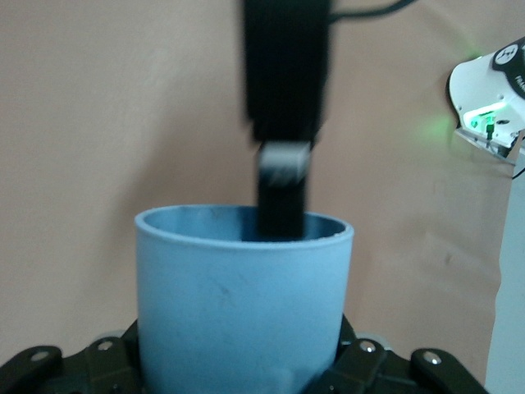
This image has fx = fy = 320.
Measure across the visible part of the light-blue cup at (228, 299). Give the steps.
Actual size: about 6.9 cm
Opposite edges: (138, 299), (344, 299)
Apparent size = 344 - 138 = 206 px
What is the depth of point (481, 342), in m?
0.652
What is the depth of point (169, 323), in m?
0.091
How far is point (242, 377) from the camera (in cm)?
8.9
